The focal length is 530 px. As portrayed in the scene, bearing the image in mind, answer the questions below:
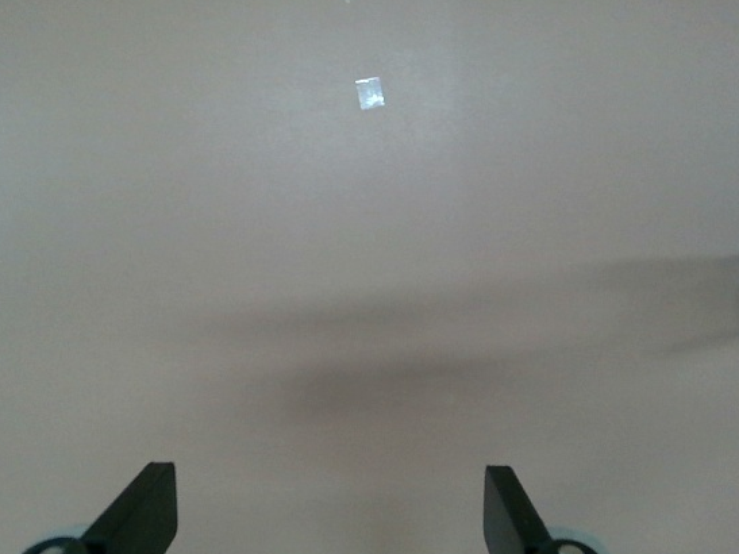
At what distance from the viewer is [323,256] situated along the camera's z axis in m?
0.579

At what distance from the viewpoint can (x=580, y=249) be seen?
1.882 ft

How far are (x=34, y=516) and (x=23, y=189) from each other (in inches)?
15.93

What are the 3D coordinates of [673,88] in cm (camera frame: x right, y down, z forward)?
(31.4, -19.5, 53.9)

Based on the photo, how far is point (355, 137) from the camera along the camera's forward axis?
1.818 feet

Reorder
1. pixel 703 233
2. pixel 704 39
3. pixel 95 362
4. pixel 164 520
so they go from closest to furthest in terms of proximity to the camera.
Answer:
pixel 164 520, pixel 704 39, pixel 703 233, pixel 95 362

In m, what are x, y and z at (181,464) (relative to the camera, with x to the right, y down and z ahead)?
(-0.226, 0.225, 0.626)

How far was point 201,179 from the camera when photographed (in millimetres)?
564

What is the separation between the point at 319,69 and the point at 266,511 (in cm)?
51.4

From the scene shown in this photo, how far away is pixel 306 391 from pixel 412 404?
125 mm

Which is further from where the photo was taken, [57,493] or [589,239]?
[57,493]

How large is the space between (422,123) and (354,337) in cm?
24.4

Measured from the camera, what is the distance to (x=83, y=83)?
0.545 metres

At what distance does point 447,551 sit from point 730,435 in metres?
0.359

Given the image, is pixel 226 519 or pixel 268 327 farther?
pixel 226 519

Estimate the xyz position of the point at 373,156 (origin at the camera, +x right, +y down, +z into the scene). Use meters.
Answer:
(0.004, -0.129, 0.558)

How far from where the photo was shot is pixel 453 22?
0.528 m

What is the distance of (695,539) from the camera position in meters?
0.631

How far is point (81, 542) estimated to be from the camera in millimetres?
109

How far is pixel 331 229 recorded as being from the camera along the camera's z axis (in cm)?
57.4

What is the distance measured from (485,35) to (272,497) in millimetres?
573

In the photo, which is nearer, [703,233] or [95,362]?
[703,233]

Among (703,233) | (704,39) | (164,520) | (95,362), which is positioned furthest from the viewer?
(95,362)
